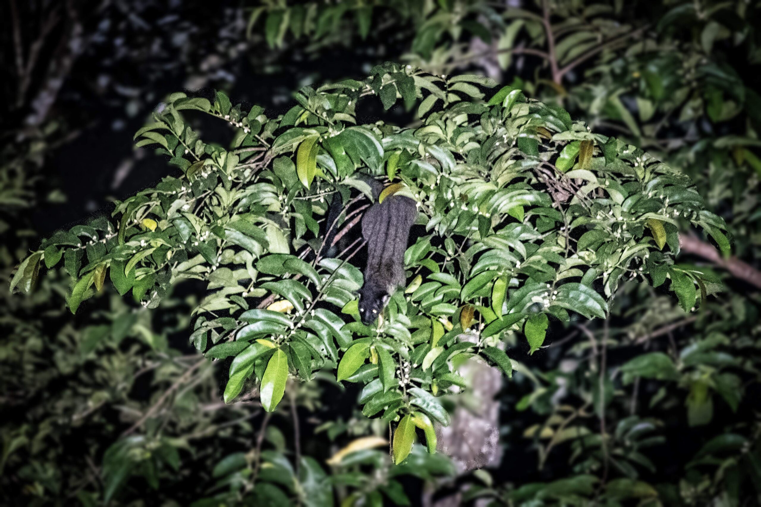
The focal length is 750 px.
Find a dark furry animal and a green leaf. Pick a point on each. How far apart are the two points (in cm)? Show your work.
Dark furry animal: at (380, 244), depth: about 224.8 cm
Green leaf: at (274, 381), depth: about 207.2 cm
Gap in the image plane: about 48.1 cm
Depth gap = 224.8 - 207.2 = 17.6 cm
Total distance = sqrt(gap in the image plane^2 + depth gap^2) = sqrt(48.1^2 + 17.6^2) = 51.2 cm
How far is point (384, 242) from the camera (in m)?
2.250
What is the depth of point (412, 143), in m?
2.285
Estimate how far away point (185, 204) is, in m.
2.303
